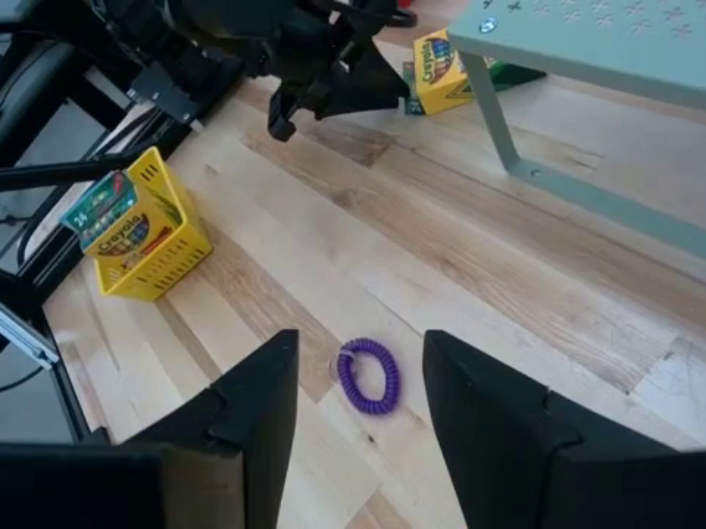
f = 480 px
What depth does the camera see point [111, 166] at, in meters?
0.561 meters, roughly.
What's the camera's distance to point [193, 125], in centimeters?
Looks like 59.4 centimeters.
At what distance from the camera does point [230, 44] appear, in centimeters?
It's about 35.7 centimeters away.
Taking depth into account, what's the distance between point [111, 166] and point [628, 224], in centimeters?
About 53.9 centimeters.
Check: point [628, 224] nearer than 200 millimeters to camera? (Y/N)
N.
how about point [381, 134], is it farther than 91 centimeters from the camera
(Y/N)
N.
